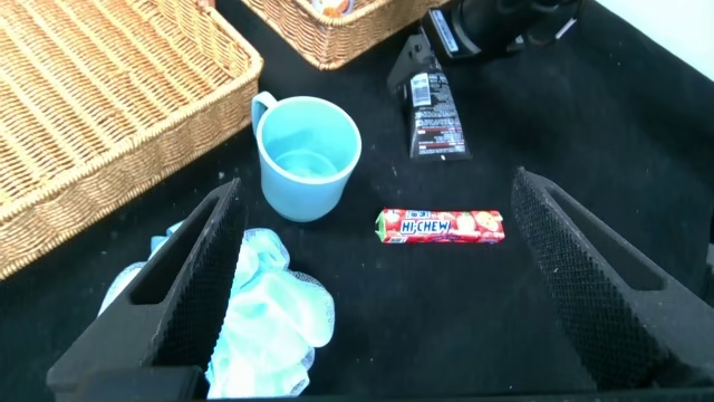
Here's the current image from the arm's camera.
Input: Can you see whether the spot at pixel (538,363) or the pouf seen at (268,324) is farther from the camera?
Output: the spot at pixel (538,363)
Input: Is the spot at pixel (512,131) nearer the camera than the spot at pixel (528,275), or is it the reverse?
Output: the spot at pixel (528,275)
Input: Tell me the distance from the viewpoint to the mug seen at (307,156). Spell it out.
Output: thirty-four centimetres
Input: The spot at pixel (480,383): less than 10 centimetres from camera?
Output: no
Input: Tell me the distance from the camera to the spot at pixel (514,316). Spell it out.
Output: thirty-four centimetres
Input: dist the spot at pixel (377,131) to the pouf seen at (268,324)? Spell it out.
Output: twenty-six centimetres
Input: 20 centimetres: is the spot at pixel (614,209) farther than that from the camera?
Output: yes
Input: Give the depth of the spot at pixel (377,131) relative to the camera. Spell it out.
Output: forty-one centimetres
